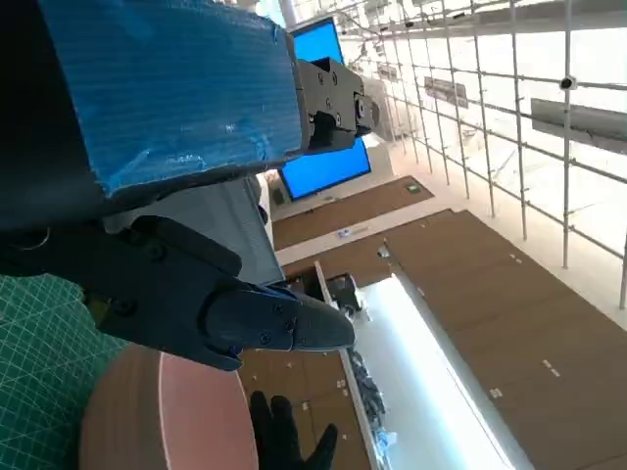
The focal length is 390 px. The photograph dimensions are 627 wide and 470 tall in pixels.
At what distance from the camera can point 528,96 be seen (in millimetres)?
3352

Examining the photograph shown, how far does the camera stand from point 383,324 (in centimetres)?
317.6

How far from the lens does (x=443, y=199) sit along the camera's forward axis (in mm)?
4594

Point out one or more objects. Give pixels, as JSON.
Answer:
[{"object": "bowl", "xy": [166, 411]}]

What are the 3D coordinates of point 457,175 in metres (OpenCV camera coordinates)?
(1.830, -0.781, 4.845)

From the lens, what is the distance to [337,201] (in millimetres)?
5344

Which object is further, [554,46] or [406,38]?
[406,38]

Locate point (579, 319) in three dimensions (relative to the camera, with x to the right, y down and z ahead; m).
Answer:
(1.800, 0.554, 2.561)

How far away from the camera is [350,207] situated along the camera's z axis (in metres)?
5.085

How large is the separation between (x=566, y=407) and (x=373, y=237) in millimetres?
2465

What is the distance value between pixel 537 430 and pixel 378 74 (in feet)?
15.525

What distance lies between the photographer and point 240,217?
3.748 ft

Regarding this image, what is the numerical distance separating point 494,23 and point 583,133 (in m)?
1.238

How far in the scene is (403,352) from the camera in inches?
112.97

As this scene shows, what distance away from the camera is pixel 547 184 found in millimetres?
3533

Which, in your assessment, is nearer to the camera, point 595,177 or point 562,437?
point 562,437

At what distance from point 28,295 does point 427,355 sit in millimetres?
2831

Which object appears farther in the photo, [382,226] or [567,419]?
[382,226]
